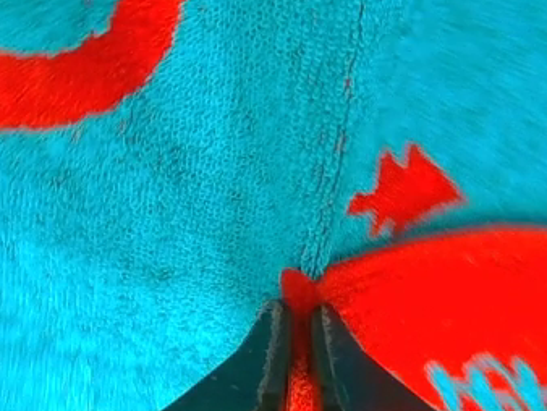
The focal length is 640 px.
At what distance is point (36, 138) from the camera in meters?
0.15

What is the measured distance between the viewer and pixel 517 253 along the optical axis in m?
0.16

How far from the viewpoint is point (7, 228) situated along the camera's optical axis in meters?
0.15

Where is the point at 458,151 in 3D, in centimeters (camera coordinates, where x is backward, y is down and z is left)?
(-15.4, -1.3, -4.5)

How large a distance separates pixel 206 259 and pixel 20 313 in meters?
0.05

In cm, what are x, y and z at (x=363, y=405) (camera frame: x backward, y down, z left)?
(-8.7, 2.8, -1.3)

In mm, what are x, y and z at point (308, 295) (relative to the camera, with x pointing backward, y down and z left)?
(-162, 23, -9)

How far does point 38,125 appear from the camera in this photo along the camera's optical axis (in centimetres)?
14.7

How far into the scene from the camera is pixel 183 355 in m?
0.17

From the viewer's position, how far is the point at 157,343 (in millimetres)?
166

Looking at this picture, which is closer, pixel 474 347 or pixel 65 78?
pixel 65 78

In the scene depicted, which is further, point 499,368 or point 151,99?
point 499,368

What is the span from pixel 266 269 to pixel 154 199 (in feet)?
0.11

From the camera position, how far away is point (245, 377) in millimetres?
99

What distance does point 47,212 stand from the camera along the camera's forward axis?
0.15 metres

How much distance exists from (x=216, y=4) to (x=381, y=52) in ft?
0.12

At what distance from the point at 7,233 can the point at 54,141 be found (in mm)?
27

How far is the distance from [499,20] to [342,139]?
0.04 meters

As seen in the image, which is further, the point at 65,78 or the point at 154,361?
the point at 154,361

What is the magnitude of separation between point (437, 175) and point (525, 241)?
30 mm

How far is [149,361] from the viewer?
16.8 cm
